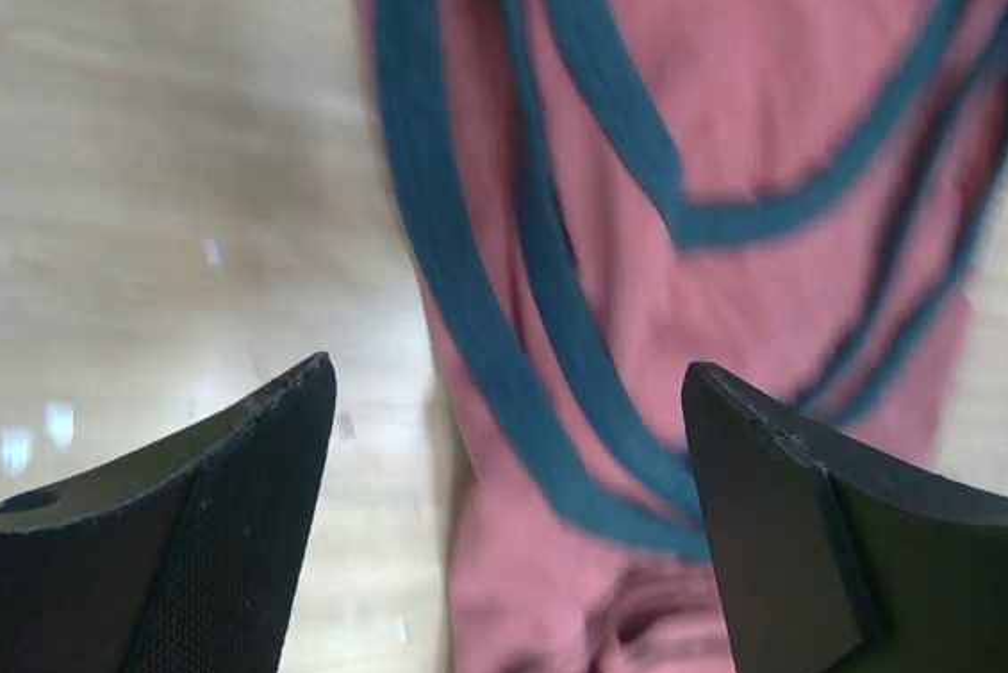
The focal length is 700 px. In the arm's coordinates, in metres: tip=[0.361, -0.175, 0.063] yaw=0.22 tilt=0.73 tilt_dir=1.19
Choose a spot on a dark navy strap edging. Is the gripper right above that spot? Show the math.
Dark navy strap edging: pixel (407, 22)
Spot straight below the gripper: (438, 310)
Gap right in the image ≈ -0.006 m
Gap up in the image ≈ 0.072 m
Image right, in the arm's axes = (cos(yaw), sin(yaw)) = (cos(0.22), sin(0.22)) = (0.976, 0.218)
Image up, in the arm's axes = (-sin(yaw), cos(yaw)) = (-0.218, 0.976)
Move = gap right × image right + gap up × image up = -0.006 × (0.976, 0.218) + 0.072 × (-0.218, 0.976) = (-0.022, 0.069) m
New position = tip + move = (0.361, -0.175) + (-0.022, 0.069) = (0.339, -0.106) m
Length of the move = √((-0.022)² + 0.069²) = 0.072 m
Lined up (within 0.02 m)? 0.072 ≥ 0.02, so no
